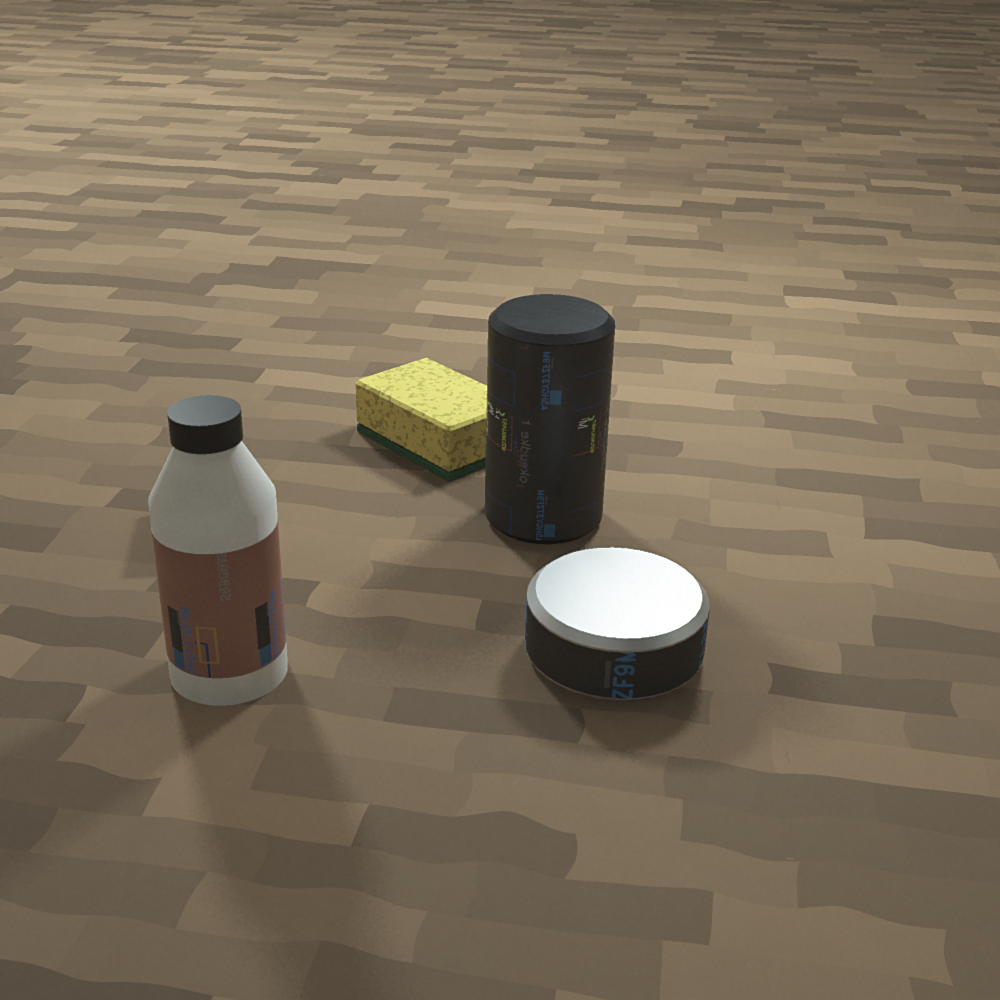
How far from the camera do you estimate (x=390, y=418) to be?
797 mm

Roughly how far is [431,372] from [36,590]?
0.28 meters

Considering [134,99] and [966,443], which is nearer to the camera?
[966,443]

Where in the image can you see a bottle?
[217,558]

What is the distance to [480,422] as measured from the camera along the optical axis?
0.77 m

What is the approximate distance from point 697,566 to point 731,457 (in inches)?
5.29

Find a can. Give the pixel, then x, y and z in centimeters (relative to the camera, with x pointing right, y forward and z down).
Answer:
(547, 416), at (2.4, 67.3, -4.3)

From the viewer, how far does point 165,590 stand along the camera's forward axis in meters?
0.57

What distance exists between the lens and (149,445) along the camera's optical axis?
80.8cm

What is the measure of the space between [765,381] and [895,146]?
0.74 metres

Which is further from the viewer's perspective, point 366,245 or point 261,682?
point 366,245

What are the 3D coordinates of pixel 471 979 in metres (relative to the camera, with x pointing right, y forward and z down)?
(-0.010, 0.455, 0.166)

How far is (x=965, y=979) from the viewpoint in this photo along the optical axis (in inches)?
18.10

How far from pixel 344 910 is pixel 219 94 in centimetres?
140.9

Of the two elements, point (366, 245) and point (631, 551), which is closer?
point (631, 551)

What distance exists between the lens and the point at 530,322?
668 millimetres

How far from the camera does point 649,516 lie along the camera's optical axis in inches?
29.28

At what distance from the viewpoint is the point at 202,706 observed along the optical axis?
58.4cm

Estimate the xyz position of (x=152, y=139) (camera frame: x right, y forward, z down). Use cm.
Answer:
(-39.0, 147.2, -40.4)
